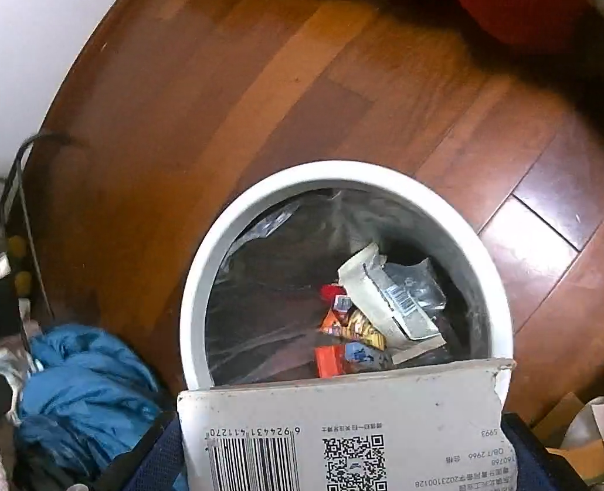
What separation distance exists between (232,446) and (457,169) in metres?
0.457

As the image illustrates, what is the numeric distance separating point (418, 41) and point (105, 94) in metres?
0.897

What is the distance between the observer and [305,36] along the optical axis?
60.2 cm

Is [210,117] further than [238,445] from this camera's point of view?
Yes

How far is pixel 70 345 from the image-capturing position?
1.909 ft

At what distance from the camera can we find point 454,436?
0.267ft

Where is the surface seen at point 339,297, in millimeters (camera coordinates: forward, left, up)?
(371, -39, -53)

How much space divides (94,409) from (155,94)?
0.700 metres

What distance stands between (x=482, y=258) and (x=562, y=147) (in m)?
0.354

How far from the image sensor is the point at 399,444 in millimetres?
84

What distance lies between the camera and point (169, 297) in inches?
26.18

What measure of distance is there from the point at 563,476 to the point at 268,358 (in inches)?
12.09

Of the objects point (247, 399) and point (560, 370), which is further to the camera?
point (560, 370)

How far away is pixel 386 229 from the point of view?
0.307m

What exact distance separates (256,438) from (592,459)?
268 millimetres

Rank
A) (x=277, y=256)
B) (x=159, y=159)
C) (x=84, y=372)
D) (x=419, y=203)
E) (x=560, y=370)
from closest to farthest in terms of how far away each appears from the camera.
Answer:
(x=419, y=203) → (x=277, y=256) → (x=560, y=370) → (x=84, y=372) → (x=159, y=159)

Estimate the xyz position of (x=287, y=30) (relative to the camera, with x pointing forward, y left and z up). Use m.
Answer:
(0.625, 0.039, 0.429)

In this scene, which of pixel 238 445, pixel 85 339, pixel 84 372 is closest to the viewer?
pixel 238 445

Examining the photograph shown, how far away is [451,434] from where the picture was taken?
8.2 cm

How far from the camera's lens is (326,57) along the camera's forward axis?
572 mm

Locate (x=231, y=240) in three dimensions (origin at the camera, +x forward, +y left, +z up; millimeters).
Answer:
(279, 54, 5)

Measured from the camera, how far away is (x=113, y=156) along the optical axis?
0.832 meters

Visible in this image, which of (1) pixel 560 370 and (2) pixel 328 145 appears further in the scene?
(2) pixel 328 145
